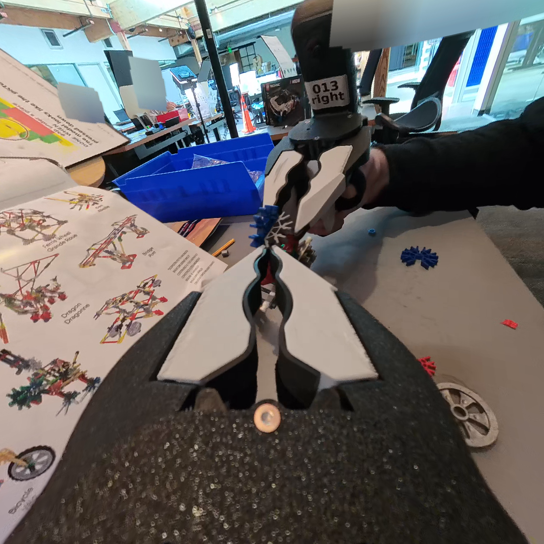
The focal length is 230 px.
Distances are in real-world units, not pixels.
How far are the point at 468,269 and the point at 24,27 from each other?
815.4cm

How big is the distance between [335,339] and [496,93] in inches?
196.68

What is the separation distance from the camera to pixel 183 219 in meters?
0.491

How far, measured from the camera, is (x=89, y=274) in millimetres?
143

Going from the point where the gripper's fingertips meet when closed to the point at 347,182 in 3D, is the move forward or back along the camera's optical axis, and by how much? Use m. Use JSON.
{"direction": "forward", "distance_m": 0.045}

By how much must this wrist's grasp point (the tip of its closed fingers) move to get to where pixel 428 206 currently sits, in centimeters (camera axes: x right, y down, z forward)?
(22.3, -7.7, 17.3)

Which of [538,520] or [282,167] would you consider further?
[282,167]

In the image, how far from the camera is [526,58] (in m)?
3.247

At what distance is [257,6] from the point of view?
4.816 m

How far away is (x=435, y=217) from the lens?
33.3 centimetres

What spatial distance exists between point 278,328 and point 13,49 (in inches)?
308.27

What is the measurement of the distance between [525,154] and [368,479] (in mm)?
401

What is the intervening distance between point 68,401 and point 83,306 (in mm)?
49

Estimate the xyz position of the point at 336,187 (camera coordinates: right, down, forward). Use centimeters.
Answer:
(5.0, -6.6, 17.7)

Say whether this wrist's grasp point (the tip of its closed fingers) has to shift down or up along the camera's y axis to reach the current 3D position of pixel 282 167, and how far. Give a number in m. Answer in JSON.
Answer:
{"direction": "up", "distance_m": 0.081}

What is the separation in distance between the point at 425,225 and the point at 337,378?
341mm

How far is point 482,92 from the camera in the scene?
9.907ft

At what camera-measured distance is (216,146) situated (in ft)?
1.847

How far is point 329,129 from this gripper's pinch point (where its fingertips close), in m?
0.150

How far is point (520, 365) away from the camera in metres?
0.173

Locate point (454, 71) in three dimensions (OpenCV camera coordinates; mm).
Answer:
(2855, -3144, 3580)

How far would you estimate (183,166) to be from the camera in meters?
0.613

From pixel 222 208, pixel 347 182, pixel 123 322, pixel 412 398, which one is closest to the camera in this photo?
pixel 412 398

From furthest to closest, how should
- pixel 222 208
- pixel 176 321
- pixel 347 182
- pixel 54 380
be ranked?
pixel 222 208 > pixel 347 182 > pixel 54 380 > pixel 176 321

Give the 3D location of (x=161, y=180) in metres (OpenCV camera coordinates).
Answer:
(-0.208, -0.172, 0.427)

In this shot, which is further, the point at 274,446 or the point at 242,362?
the point at 242,362

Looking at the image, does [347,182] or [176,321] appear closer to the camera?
[176,321]
